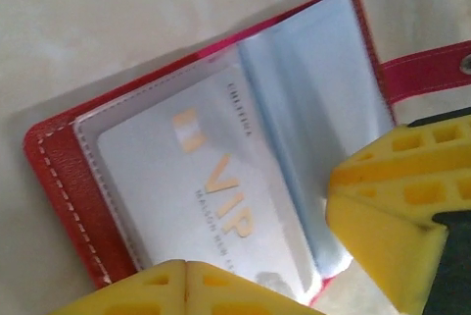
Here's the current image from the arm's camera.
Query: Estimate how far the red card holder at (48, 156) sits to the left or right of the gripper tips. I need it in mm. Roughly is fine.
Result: left 32mm
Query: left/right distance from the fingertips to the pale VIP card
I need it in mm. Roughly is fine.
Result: right 2mm
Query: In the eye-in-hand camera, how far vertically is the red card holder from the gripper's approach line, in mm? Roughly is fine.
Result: up 29mm
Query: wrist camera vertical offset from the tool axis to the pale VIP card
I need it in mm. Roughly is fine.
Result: up 17mm
